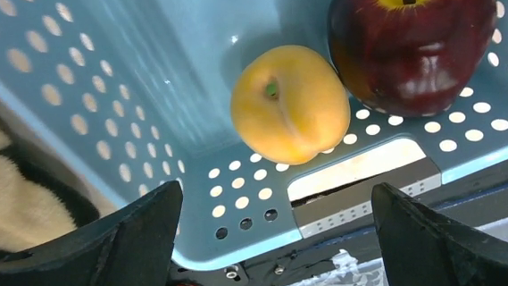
the yellow fruit grip opening: 58mm
closer: the dark maroon apple or the blue basket: the dark maroon apple
